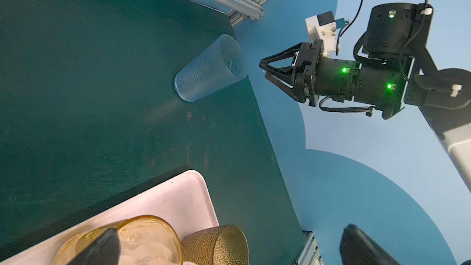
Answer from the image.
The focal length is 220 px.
distance from camera to the tall pale blue tumbler @ (216, 69):
0.385 m
length estimate for the tall pale blue tumbler @ (216, 69):
0.149 m
